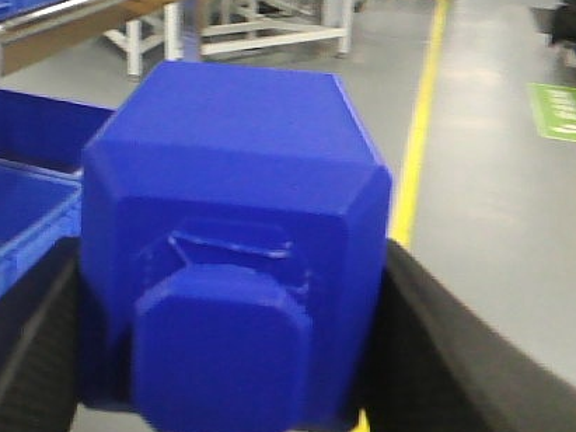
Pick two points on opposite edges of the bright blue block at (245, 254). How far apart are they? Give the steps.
Real size ≈ 4.5 cm
Endpoints: (84, 240), (381, 266)
Size in the image = √((381 − 84)² + (266 − 240)²) = 298 px
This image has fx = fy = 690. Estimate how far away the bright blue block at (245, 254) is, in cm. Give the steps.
Depth = focal length × real size / size in the image = 690 × 4.5 / 298 = 10.4 cm
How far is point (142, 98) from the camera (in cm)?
14.1
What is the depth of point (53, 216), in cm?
112.7
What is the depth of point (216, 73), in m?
0.163
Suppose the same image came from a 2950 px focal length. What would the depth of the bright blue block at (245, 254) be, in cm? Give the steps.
Depth = focal length × real size / size in the image = 2950 × 4.5 / 298 = 44.5 cm
